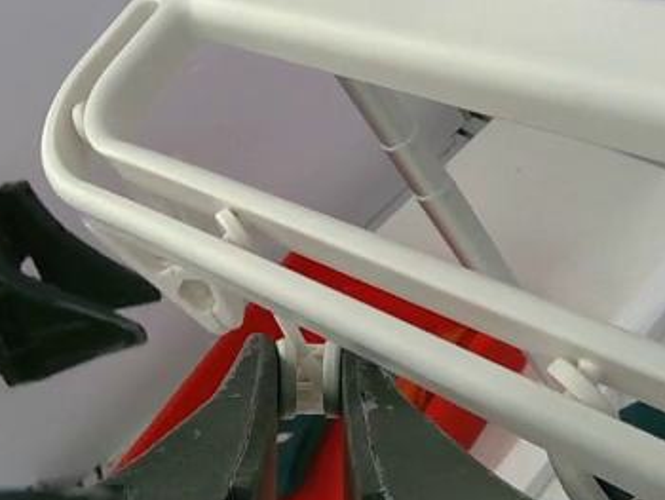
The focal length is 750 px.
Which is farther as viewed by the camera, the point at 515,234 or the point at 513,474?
the point at 515,234

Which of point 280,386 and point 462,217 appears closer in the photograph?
point 280,386

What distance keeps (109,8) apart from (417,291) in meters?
0.711

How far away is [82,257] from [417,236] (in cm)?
41.4

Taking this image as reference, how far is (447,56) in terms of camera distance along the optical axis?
137 millimetres

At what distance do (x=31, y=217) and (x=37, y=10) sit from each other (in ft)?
1.102

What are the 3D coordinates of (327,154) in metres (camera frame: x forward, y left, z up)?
(0.906, 0.006, 0.115)

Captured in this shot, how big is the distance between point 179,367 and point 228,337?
219 millimetres

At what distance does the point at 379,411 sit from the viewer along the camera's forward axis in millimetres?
101

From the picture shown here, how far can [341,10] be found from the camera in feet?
0.504

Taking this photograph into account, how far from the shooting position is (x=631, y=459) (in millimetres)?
90

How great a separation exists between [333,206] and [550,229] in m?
0.315

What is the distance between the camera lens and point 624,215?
0.661m

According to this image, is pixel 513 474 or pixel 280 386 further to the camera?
pixel 513 474

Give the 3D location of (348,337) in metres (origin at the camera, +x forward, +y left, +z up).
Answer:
(0.119, -0.003, -0.014)

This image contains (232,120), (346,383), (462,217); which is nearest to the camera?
(346,383)

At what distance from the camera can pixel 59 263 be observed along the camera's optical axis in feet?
1.569

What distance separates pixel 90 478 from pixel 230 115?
491 mm

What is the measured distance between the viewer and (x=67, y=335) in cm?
44.6

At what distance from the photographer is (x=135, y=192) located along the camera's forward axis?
0.165m

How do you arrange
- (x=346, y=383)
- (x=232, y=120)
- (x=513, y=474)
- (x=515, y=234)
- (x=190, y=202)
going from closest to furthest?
1. (x=346, y=383)
2. (x=190, y=202)
3. (x=513, y=474)
4. (x=515, y=234)
5. (x=232, y=120)

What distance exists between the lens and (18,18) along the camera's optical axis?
0.714 metres

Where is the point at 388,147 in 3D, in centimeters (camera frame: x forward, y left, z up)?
(39.9, -3.0, 5.5)
